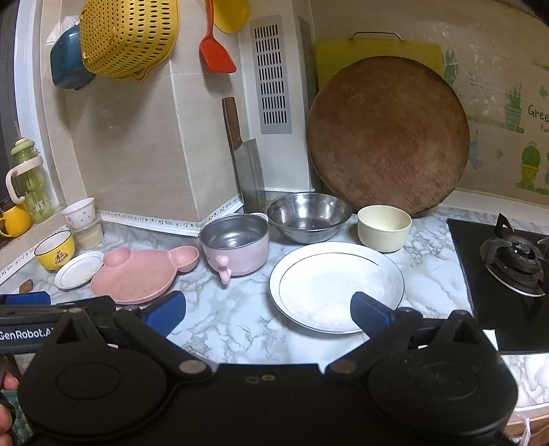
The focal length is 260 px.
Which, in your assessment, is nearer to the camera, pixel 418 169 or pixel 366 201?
pixel 418 169

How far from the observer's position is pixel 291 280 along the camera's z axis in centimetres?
40.5

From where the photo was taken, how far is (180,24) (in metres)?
0.321

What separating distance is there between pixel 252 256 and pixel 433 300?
0.308m

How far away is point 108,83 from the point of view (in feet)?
1.324

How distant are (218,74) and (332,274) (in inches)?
17.89

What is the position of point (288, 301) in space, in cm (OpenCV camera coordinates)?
(2.7, 10.1, 37.1)

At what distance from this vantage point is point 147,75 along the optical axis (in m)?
0.363

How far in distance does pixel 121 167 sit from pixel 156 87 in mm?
227

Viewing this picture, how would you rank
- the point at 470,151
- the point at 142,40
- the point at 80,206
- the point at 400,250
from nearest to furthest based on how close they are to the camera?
1. the point at 142,40
2. the point at 400,250
3. the point at 470,151
4. the point at 80,206

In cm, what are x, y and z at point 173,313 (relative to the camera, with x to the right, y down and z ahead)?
(-4.9, 4.0, 11.8)

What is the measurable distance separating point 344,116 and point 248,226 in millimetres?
310

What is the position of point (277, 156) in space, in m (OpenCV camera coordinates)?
(0.017, -0.190, 0.614)

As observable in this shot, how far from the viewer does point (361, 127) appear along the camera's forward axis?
1.604 ft

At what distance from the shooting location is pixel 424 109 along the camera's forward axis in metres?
0.414

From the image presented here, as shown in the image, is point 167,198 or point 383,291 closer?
point 383,291

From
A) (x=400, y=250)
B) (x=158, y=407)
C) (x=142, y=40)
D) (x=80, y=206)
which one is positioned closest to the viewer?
(x=158, y=407)

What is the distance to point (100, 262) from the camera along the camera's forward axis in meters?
0.533

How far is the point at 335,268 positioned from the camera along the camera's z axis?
422 mm

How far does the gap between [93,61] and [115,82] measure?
4.52 inches

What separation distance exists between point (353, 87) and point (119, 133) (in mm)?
510

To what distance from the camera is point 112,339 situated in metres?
0.075

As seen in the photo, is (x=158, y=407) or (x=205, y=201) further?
(x=205, y=201)
